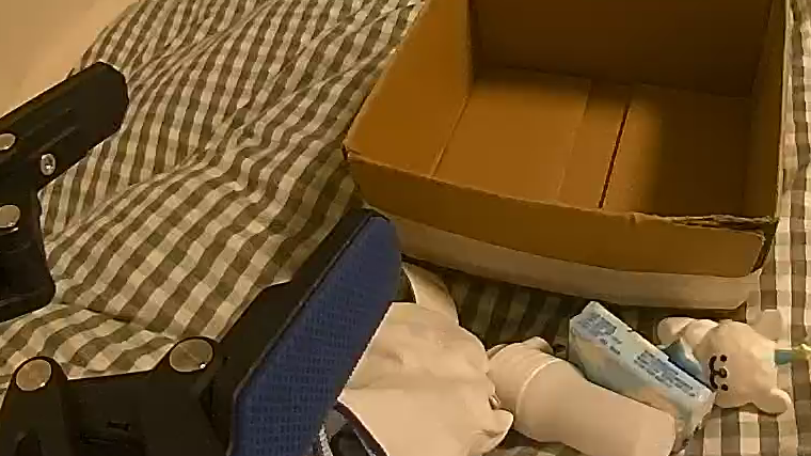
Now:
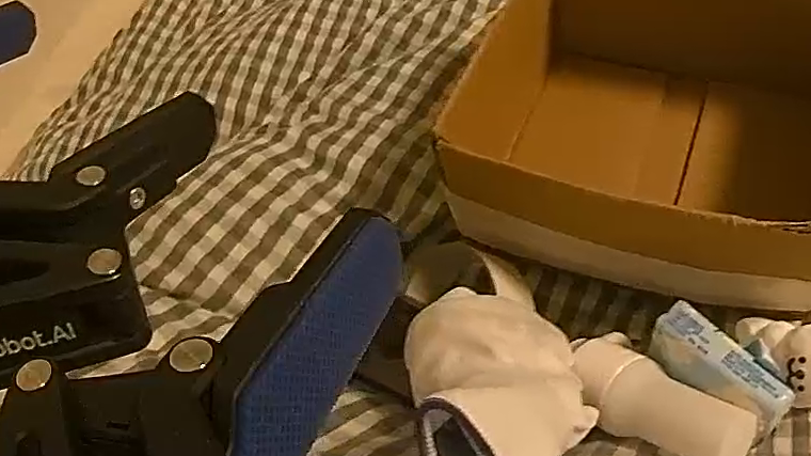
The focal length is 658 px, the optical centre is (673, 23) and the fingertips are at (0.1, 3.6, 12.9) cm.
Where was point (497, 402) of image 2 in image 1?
[396, 406]
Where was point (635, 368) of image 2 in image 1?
[550, 372]
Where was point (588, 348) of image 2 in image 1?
[506, 353]
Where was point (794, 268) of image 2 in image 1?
[709, 264]
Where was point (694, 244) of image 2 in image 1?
[607, 244]
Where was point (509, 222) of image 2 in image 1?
[427, 232]
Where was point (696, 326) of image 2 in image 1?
[608, 327]
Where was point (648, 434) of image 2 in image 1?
[566, 437]
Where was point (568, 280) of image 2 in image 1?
[494, 288]
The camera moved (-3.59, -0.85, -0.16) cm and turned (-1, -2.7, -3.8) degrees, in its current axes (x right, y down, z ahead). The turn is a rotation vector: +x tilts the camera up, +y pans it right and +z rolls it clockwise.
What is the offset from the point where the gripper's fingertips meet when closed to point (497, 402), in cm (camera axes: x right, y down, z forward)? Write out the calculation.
Same point in image 1: (396, 406)
Lens distortion: too large to triangulate
Depth by eye ≈ 19.7 cm
Right of the camera ≈ -6.2 cm
Down from the camera ≈ 13.3 cm
Offset = (right, down, depth) − fingertips = (-6.2, 13.3, 19.7) − (0.1, 3.6, 12.9) = (-6.3, 9.7, 6.8) cm
Would the fingertips close on that exact spot? no
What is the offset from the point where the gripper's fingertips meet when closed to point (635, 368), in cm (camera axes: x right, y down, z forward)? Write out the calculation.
Same point in image 1: (550, 372)
Lens distortion: too large to triangulate
Depth by eye ≈ 27.0 cm
Right of the camera ≈ -1.8 cm
Down from the camera ≈ 15.7 cm
Offset = (right, down, depth) − fingertips = (-1.8, 15.7, 27.0) − (0.1, 3.6, 12.9) = (-1.9, 12.1, 14.1) cm
Would the fingertips close on that exact spot? no
